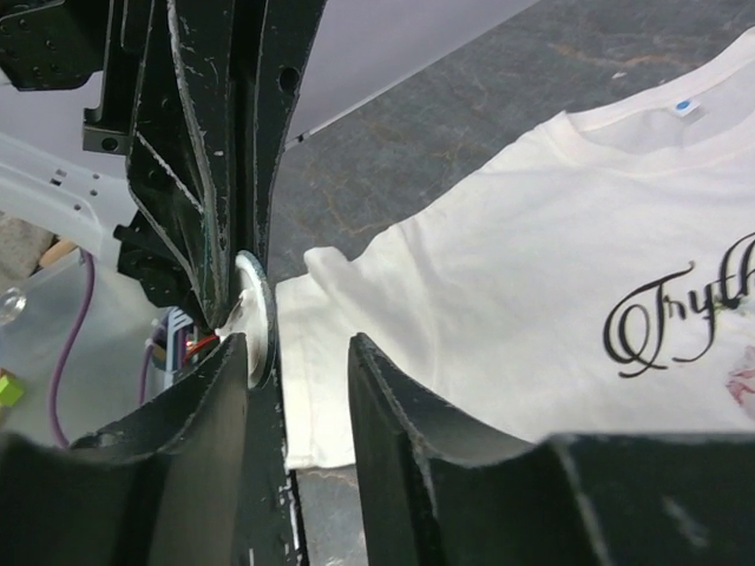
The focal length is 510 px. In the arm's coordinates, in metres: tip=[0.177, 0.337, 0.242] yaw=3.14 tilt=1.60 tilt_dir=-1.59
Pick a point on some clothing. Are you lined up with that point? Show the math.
Clothing: pixel (582, 297)
Where the gripper would land if lowered vertically: (480, 534)
Offset right in the image ≈ 0.104 m
Offset up in the image ≈ 0.141 m
Image right, in the arm's axes = (cos(yaw), sin(yaw)) = (cos(3.14), sin(3.14)) = (-1.000, 0.002)
Image up, in the arm's axes = (-sin(yaw), cos(yaw)) = (-0.002, -1.000)
Move = offset right × image right + offset up × image up = 0.104 × (-1.000, 0.002) + 0.141 × (-0.002, -1.000) = (-0.104, -0.141) m
Goal = tip + move = (0.177, 0.337) + (-0.104, -0.141) = (0.073, 0.196) m
Length of the move = √((-0.104)² + (-0.141)²) = 0.175 m
Lined up (within 0.02 m)? 0.175 ≥ 0.02, so no
